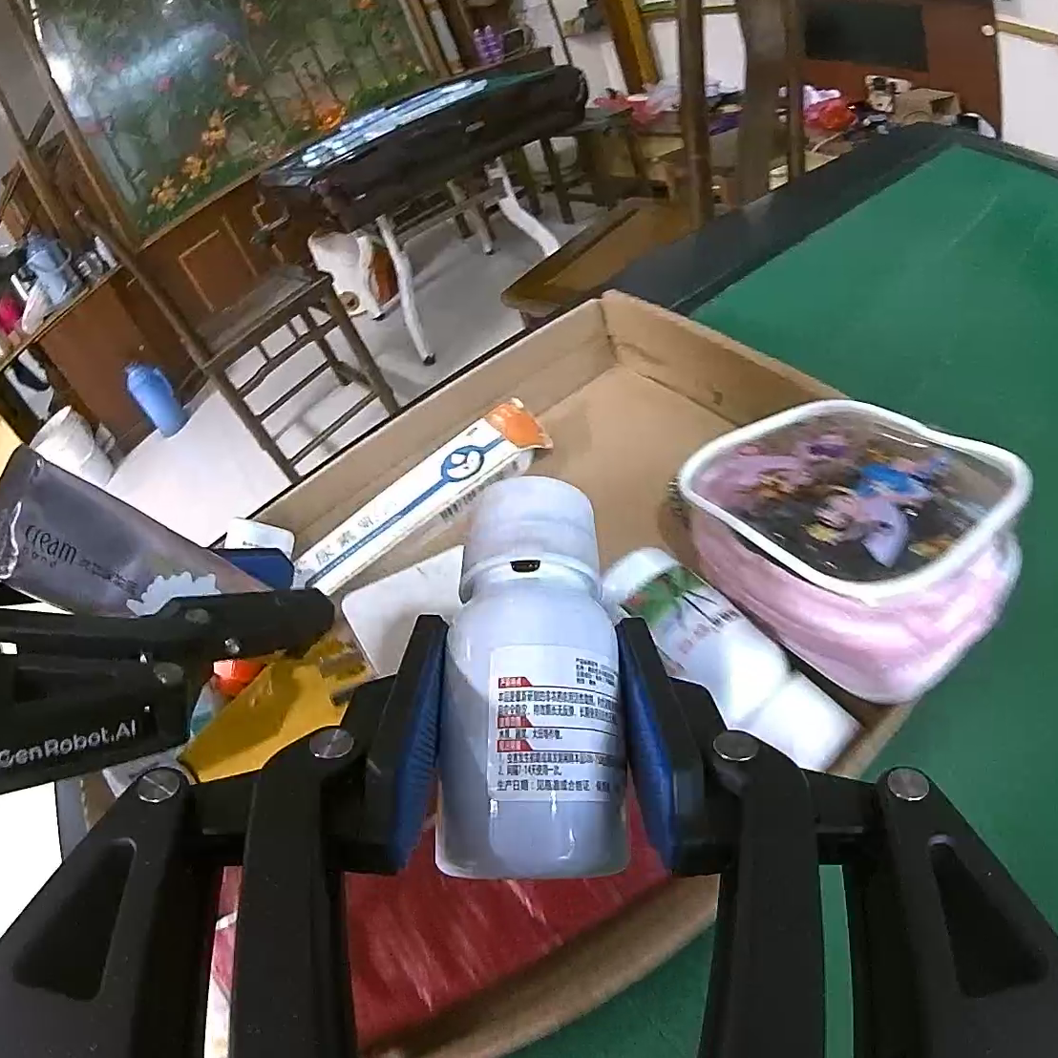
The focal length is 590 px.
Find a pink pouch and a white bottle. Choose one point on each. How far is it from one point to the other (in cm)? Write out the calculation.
Pink pouch: pixel (859, 545), depth ~ 11.3 cm
White bottle: pixel (528, 669), depth ~ 9.5 cm
Difference in the image plane ~ 7.5 cm
Depth difference = 11.3 - 9.5 = 1.8 cm
Straight-line distance = sqrt(difference in the image plane**2 + depth difference**2) = sqrt(7.5**2 + 1.8**2) = 7.7 cm
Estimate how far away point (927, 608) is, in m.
0.096
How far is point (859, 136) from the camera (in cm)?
144.7
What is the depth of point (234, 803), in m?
0.069
